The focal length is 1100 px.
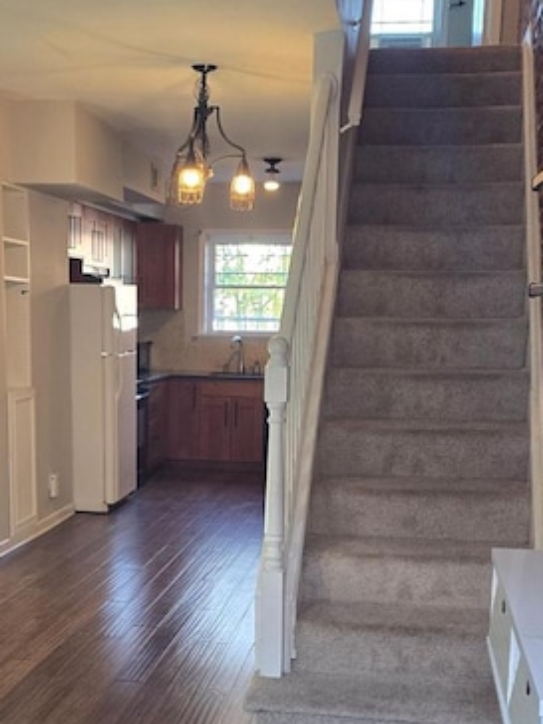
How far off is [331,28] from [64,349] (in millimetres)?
3453

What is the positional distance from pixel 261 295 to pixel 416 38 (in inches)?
97.3

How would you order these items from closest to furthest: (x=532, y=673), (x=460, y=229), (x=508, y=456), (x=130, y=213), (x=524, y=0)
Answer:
(x=532, y=673) → (x=508, y=456) → (x=460, y=229) → (x=524, y=0) → (x=130, y=213)

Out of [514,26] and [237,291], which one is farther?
[237,291]

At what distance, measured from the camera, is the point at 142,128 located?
24.1 feet

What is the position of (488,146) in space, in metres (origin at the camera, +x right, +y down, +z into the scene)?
(1.07, -1.04, 5.80)

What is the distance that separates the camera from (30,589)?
5549 millimetres

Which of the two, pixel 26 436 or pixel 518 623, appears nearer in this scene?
pixel 518 623

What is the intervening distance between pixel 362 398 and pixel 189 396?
17.3 feet

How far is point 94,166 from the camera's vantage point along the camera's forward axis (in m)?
6.89

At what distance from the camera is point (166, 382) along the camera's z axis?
32.3 ft

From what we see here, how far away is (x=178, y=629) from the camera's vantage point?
193 inches

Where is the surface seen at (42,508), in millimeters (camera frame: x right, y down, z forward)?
(-1495, 952, 7068)

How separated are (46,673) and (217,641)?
0.83 meters

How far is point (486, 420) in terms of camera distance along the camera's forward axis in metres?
4.63

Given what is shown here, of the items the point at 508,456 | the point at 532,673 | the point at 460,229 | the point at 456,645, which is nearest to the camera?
the point at 532,673

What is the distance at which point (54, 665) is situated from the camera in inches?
171

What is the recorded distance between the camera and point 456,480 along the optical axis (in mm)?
4408

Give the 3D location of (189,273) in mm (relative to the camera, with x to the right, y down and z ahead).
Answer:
(-756, -784, 10335)

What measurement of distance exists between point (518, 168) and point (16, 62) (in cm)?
246

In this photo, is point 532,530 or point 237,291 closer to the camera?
point 532,530

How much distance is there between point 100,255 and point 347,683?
5421mm

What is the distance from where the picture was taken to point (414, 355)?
4.91 m
